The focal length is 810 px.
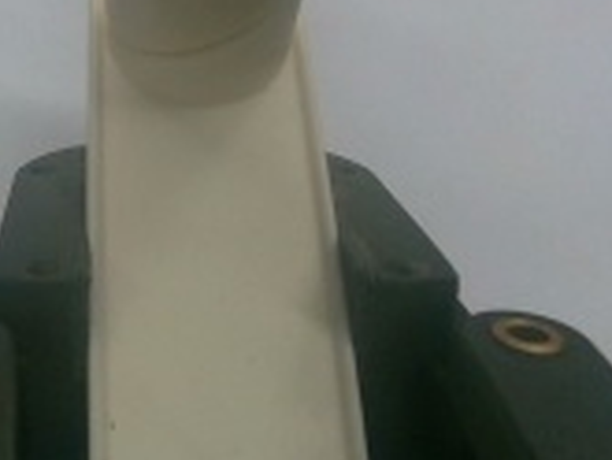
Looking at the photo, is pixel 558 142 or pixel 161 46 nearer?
pixel 161 46

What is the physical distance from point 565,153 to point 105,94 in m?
0.179

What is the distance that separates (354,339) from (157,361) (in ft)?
0.066

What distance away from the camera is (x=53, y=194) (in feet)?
0.304

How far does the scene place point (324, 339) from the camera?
84 mm

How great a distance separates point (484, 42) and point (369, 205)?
0.177 metres

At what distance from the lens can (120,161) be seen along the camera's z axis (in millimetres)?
88

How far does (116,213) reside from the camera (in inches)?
3.37

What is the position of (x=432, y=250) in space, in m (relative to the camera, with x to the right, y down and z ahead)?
(0.012, 0.002, 0.088)

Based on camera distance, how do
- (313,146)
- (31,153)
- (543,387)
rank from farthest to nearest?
(31,153) > (313,146) > (543,387)

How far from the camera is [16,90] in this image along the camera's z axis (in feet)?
0.671

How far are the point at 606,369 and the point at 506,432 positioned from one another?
0.013 meters

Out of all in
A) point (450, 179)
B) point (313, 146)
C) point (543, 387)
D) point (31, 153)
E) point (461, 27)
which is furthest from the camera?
point (461, 27)

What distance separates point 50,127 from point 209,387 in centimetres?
14.2

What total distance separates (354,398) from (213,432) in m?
0.014

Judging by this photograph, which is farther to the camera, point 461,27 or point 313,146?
point 461,27

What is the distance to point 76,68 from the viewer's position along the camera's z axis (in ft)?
0.701

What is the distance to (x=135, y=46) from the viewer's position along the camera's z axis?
0.091 m

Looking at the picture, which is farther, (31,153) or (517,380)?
(31,153)

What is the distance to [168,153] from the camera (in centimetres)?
9.0

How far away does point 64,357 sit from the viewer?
7.6 centimetres

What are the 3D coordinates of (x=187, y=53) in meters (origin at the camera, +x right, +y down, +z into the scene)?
(-0.014, -0.020, 0.090)

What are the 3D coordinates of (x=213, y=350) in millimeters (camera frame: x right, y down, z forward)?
(-9, 12, 81)
